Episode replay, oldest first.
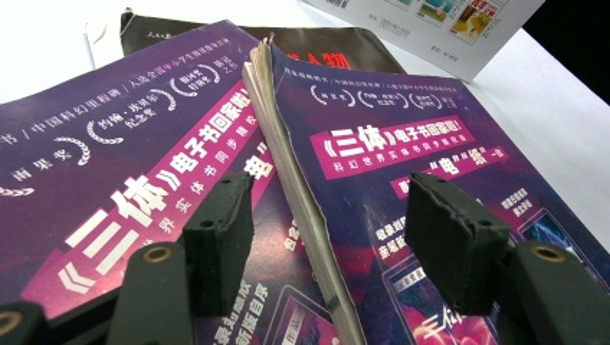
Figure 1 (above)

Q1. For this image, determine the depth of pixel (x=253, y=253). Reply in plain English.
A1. Roughly 11.8 cm.

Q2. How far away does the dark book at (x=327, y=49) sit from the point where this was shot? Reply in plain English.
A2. I'd estimate 23.1 cm.

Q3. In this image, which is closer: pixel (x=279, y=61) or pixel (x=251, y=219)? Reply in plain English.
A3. Pixel (x=251, y=219) sits closer.

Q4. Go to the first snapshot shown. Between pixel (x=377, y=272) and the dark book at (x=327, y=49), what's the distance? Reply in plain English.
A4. Somewhere around 17.2 cm.

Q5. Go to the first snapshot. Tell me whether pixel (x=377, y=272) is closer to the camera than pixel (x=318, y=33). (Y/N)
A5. Y

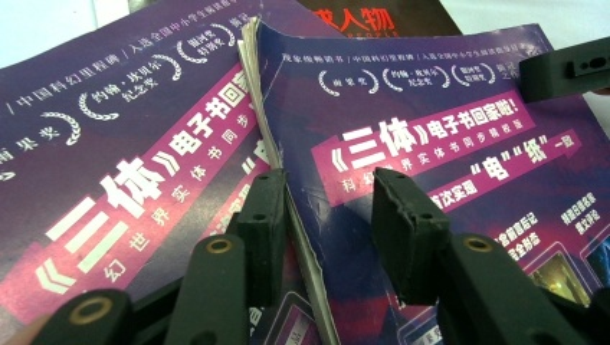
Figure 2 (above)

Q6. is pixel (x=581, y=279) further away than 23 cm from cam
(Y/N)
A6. N

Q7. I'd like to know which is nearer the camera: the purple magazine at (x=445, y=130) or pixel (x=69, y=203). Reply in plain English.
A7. Pixel (x=69, y=203) is nearer the lens.

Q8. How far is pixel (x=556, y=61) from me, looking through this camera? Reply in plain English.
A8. Its depth is about 15.2 cm.

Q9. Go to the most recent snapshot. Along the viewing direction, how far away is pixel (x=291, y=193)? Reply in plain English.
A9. The camera is 9.1 cm from pixel (x=291, y=193).

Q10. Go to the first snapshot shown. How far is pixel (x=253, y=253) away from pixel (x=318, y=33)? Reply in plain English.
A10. Roughly 18.6 cm in a straight line.

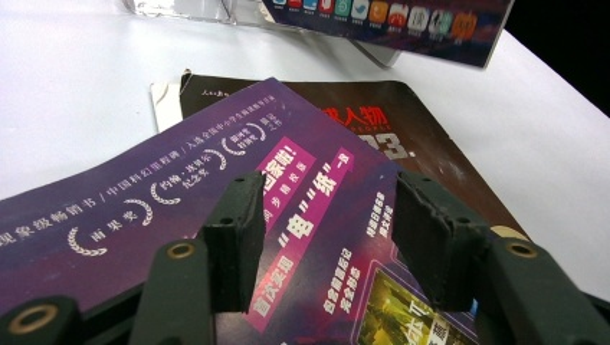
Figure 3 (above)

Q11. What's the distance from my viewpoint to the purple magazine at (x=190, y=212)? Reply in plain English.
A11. About 13.3 cm.

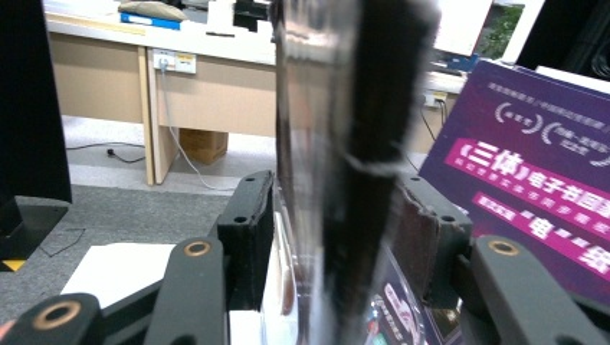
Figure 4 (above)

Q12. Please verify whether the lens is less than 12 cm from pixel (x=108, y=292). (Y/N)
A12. N

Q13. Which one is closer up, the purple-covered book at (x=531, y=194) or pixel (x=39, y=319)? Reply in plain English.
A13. Should be pixel (x=39, y=319).

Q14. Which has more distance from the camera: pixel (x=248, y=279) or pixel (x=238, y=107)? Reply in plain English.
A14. Pixel (x=238, y=107), I'd say.

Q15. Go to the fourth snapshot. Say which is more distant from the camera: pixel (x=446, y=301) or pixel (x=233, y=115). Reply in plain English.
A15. Pixel (x=233, y=115) is further.

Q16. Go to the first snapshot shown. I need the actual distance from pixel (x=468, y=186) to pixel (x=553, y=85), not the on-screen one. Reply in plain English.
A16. Approximately 33.6 cm.

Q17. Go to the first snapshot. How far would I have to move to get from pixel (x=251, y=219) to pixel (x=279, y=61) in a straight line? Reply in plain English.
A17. Around 10.1 cm, point to point.

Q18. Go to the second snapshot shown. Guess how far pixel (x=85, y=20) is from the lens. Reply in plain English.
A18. Approximately 13.9 cm.

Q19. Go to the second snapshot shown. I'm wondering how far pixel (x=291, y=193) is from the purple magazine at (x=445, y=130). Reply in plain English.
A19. Straight line: 8.0 cm.

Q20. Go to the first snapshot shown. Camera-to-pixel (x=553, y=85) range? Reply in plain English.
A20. 39.4 cm from the camera.

